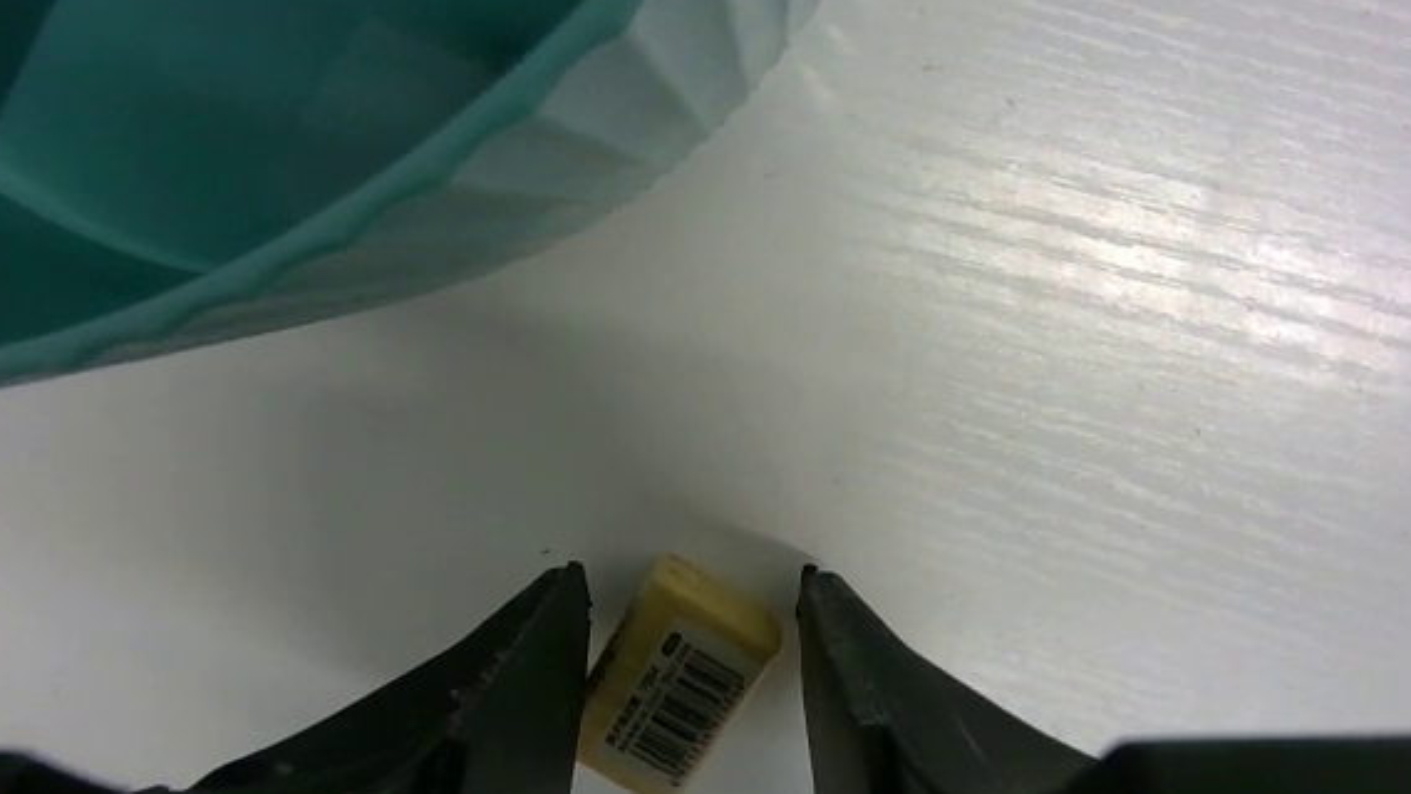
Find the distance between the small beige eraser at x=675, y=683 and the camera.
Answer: about 14.0 centimeters
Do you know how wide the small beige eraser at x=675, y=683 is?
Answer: about 2.1 centimeters
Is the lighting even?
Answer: No, glare at upper right
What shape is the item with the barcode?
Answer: It is a rectangular block.
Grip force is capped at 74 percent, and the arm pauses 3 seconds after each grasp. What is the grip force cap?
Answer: The grip force is capped at 74 percent.
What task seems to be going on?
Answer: Grasping or releasing a small block
